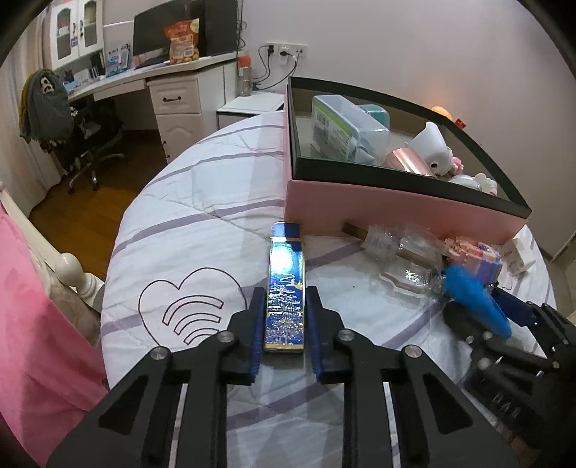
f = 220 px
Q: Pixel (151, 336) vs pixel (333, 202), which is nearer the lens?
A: pixel (151, 336)
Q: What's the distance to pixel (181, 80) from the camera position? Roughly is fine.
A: approx. 728 mm
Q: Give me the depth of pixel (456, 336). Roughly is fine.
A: approx. 107 mm
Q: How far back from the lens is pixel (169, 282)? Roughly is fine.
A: approx. 117 mm
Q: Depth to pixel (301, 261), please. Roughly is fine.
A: approx. 123 mm
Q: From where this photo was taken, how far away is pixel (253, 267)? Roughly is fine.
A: approx. 130 mm
